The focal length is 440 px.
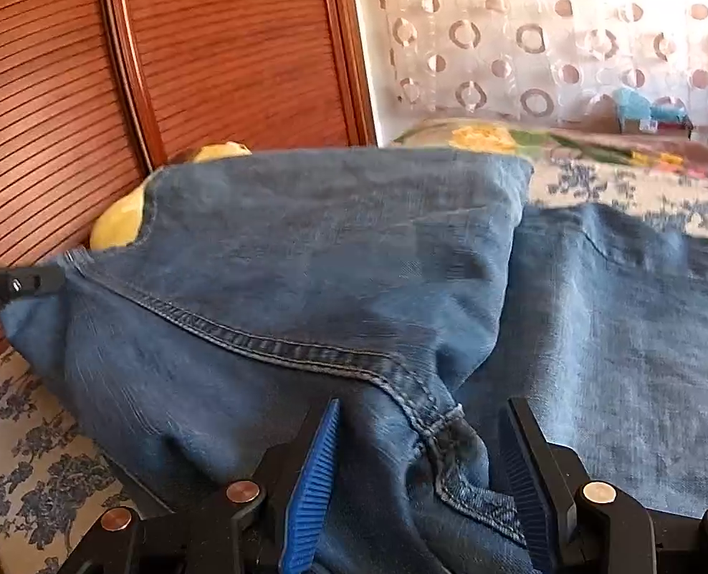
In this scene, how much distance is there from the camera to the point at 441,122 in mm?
1389

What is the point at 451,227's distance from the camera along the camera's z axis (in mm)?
219

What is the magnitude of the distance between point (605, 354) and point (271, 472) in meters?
0.165

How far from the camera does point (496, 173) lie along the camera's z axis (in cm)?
25.5

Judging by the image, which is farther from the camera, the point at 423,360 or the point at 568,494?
the point at 423,360

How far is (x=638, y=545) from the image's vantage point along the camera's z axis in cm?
5.2

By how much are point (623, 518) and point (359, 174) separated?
0.845 feet

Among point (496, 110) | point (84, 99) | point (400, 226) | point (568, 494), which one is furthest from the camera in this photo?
point (496, 110)

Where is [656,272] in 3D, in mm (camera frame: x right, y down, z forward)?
(178, -10, 219)

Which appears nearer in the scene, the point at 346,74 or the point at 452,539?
the point at 452,539

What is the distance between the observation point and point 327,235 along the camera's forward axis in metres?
0.241

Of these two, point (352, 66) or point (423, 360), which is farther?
point (352, 66)

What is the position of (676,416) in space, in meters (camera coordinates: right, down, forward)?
(0.133, 0.055, 0.143)

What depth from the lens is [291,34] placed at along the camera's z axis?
3.362 ft

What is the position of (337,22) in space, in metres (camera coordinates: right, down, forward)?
(-0.073, -0.775, 1.137)

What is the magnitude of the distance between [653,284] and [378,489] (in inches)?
7.76

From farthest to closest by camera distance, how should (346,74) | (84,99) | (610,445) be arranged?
(346,74), (84,99), (610,445)

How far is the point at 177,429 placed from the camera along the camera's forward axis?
14.6cm

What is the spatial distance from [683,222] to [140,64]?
0.899 metres

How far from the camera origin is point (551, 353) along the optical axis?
177 mm

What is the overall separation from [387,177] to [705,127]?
189.2cm

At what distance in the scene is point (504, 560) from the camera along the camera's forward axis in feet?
0.335

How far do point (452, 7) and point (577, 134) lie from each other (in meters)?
1.017
